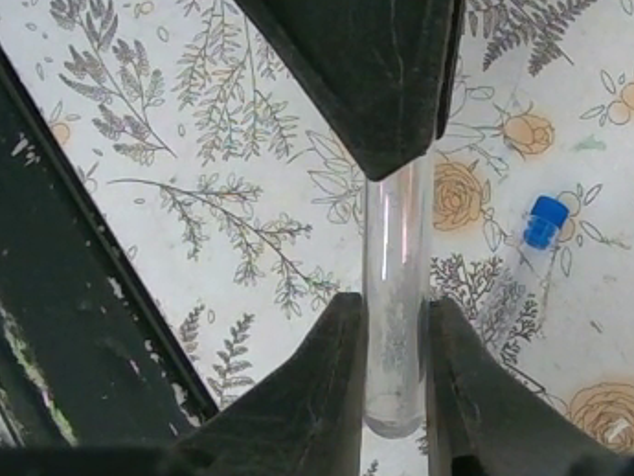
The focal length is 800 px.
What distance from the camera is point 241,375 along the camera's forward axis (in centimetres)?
30.0

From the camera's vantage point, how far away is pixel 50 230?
0.334 m

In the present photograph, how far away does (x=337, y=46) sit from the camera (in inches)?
4.90

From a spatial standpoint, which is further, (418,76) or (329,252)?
(329,252)

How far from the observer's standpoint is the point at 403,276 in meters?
0.145

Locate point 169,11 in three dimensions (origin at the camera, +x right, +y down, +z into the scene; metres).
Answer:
(-0.063, -0.099, 0.352)

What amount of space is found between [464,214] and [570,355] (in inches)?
2.56

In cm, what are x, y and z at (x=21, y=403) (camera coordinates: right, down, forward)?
(-11.1, 6.2, 31.5)

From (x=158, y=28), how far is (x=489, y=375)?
0.288m

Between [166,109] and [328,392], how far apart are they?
10.27 inches

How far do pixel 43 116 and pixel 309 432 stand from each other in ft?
0.988

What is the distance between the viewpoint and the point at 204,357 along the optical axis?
0.305 m

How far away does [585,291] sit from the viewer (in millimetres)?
279

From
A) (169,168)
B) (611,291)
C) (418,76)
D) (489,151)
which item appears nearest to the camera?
(418,76)

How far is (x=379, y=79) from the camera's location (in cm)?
12.5

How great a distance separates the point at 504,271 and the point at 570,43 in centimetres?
9.7

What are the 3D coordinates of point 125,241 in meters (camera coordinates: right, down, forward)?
(-0.075, 0.001, 0.326)

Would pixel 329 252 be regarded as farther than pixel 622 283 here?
Yes

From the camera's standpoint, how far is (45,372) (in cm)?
31.7

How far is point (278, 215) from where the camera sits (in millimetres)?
314

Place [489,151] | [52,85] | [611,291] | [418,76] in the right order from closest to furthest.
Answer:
[418,76], [611,291], [489,151], [52,85]

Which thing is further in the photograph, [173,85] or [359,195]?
[173,85]

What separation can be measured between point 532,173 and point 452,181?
3.0cm
